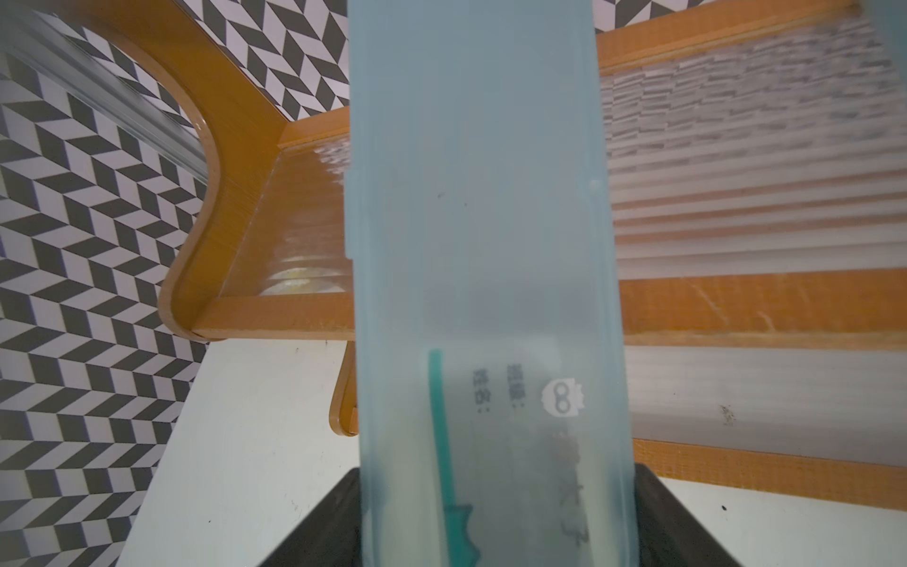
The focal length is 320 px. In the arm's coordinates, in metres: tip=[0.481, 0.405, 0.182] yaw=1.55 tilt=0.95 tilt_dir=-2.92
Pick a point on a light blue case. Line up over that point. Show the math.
Light blue case: pixel (449, 83)
Spot straight below the gripper: (482, 475)
Offset right in the picture ≈ 0.004 m
Offset up in the picture ≈ 0.101 m
Picture right, in the arm's axes = (cos(yaw), sin(yaw)) = (cos(1.55), sin(1.55)) = (0.021, 1.000)
Picture up, in the arm's axes = (-sin(yaw), cos(yaw)) = (-1.000, 0.021)
Move = offset right × picture right + offset up × picture up = 0.004 × (0.021, 1.000) + 0.101 × (-1.000, 0.021) = (-0.101, 0.006) m
Goal = tip + move = (0.481, 0.405) + (-0.101, 0.006) = (0.380, 0.411) m
Length of the move = √((-0.101)² + 0.006²) = 0.101 m
Lined up already (within 0.02 m)? 0.101 ≥ 0.02, so no
